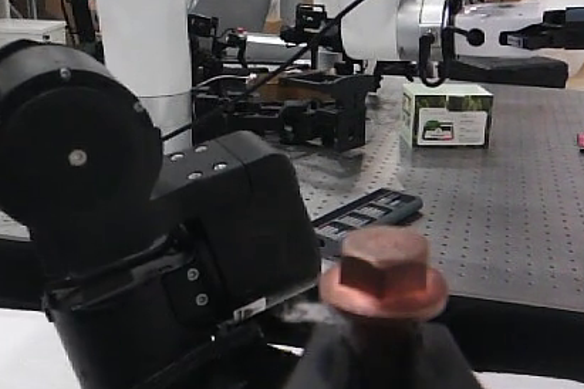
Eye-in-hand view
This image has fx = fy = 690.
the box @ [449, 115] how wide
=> 0.11 meters
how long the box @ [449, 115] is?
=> 0.16 meters
